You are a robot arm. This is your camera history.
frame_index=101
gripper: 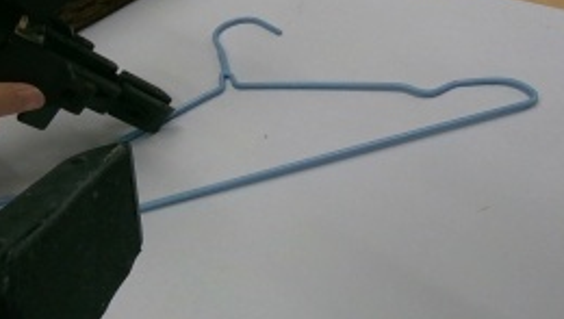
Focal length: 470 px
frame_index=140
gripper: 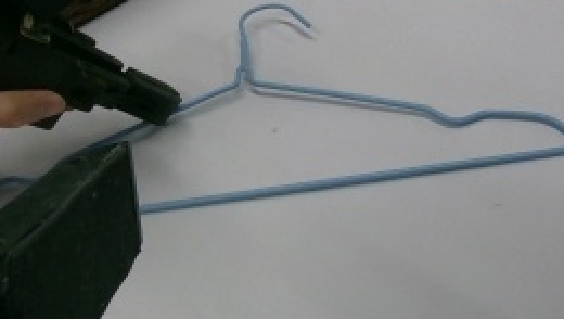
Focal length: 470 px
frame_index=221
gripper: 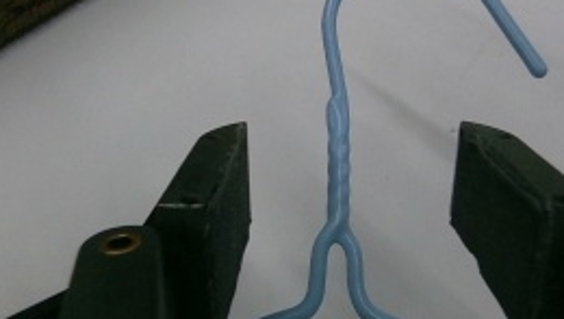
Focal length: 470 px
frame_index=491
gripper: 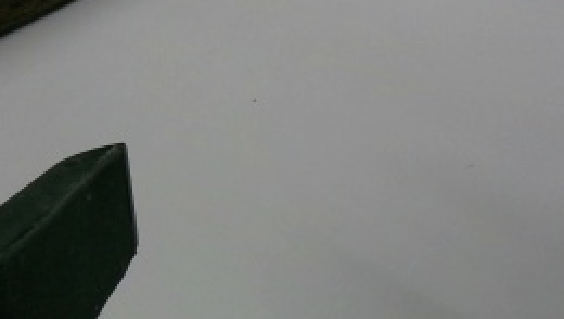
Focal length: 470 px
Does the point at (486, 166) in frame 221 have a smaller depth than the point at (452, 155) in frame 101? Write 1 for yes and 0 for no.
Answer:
1
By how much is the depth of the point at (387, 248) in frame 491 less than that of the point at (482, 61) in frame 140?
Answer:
3.9 inches.
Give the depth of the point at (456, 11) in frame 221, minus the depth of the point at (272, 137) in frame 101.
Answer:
-4.3 inches.
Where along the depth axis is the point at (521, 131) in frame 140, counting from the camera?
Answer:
Approx. 10.7 inches.
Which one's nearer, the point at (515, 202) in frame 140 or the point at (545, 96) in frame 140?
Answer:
The point at (515, 202) in frame 140.
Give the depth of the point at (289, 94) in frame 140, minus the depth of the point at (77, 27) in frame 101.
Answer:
-4.7 inches.
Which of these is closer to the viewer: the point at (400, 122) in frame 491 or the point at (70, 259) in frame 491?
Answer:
The point at (70, 259) in frame 491.
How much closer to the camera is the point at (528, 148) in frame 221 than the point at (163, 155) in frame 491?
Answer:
8.1 inches.
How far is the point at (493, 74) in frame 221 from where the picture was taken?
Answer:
Approx. 7.2 inches.
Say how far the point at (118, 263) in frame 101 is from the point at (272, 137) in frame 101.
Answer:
Approx. 9.2 inches.
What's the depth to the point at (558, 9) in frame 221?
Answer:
Approx. 7.7 inches.
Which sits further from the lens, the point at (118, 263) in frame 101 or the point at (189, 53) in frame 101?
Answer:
The point at (189, 53) in frame 101.
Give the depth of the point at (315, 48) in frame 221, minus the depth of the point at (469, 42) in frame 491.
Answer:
-4.6 inches.
